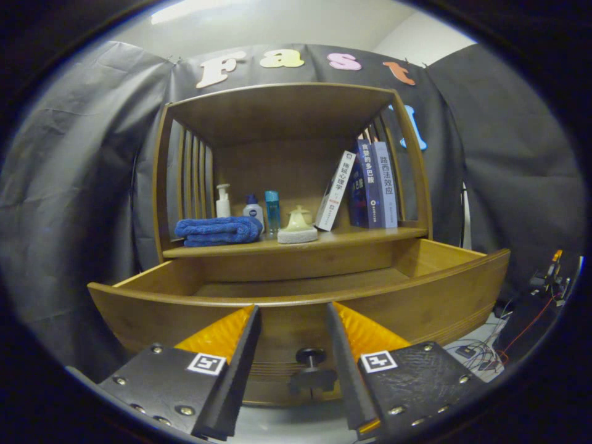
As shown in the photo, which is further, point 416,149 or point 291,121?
point 291,121

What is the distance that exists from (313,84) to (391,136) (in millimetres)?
248

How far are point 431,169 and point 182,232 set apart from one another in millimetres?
982

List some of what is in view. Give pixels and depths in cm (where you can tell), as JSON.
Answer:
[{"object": "folded blue towel", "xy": [218, 230], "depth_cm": 37.9}, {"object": "sponge", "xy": [298, 226], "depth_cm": 35.4}, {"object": "wooden drawer", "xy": [427, 296]}, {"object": "white pump bottle", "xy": [223, 201], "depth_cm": 59.7}]

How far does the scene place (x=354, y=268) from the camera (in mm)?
458

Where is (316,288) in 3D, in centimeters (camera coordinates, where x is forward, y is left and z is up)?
(39.6, -4.3, -15.7)

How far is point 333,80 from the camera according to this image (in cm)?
75.4

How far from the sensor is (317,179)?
0.69 meters

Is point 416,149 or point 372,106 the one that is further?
point 372,106

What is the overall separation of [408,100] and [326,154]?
2.277 ft

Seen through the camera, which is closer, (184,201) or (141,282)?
(141,282)

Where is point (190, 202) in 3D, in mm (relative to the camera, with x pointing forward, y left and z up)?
(475, 275, 61)

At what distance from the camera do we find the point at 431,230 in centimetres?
33.7

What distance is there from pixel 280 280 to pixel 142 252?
605 mm

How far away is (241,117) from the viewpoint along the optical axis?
0.47 meters

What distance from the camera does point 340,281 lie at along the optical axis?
0.42 metres

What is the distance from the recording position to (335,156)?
68.4cm

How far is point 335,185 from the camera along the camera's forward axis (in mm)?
513
